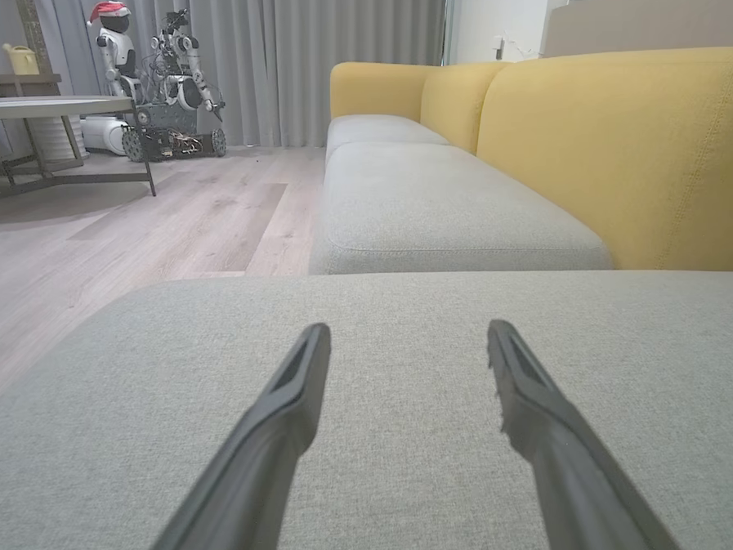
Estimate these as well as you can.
[request] farther from camera: the spot at (100,143) than the low table @ (30,109)? Return a boolean.
[reply] true
[request] farther from camera: the spot at (618,163) than the spot at (481,459)? Return a boolean.
[reply] true
[request] farther from camera: the spot at (55,452) than the spot at (684,329)? Return a boolean.
[reply] false
[request] farther from camera: the spot at (384,427) than the spot at (212,52)? Return a boolean.
[reply] false
[request] What is the true 3D distance from the low table @ (30,109) to the spot at (481,459)? Give it in inches. Roughly is fine. Leave out the unit.
[reply] 83
[request] How far do you reckon the spot at (618,163) is from the spot at (384,427)? Give it in inches. Roughly is fine. Leave out the unit.
[reply] 30
